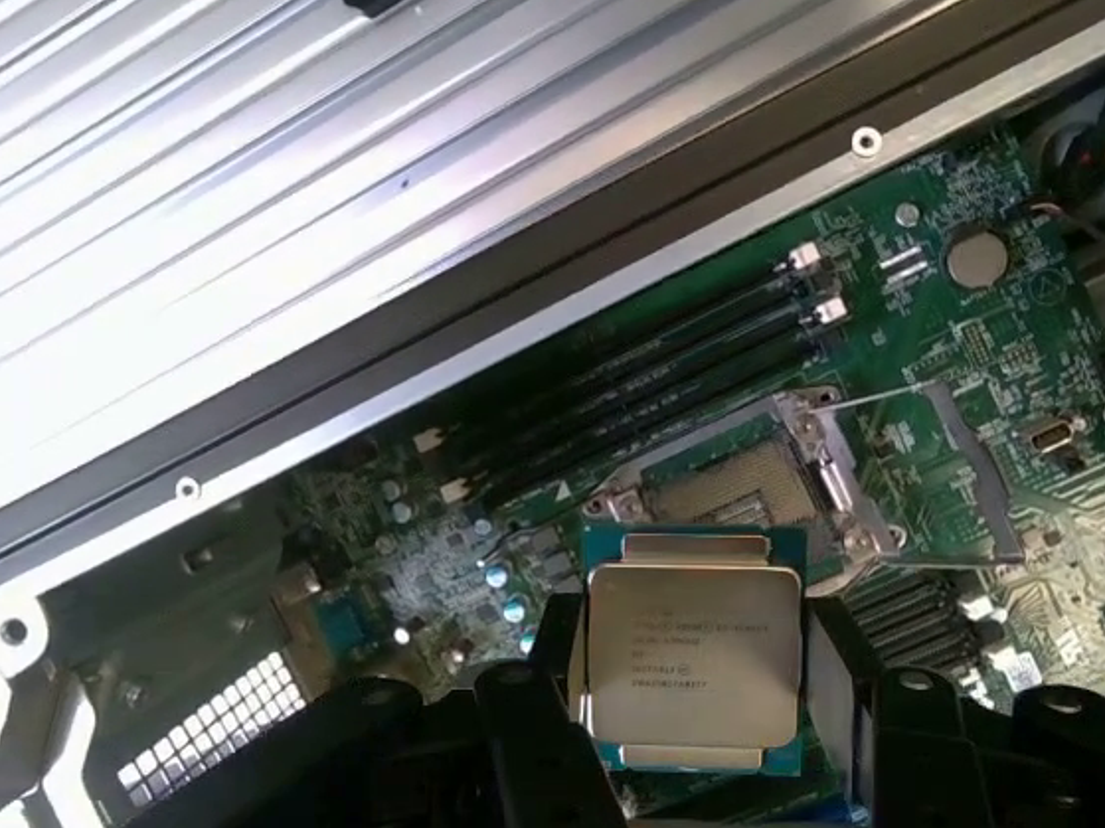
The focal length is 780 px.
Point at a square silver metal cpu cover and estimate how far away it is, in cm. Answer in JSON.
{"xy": [694, 631], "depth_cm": 13.8}
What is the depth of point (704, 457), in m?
0.28
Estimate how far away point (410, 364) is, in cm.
13.8
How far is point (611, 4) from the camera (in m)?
0.30
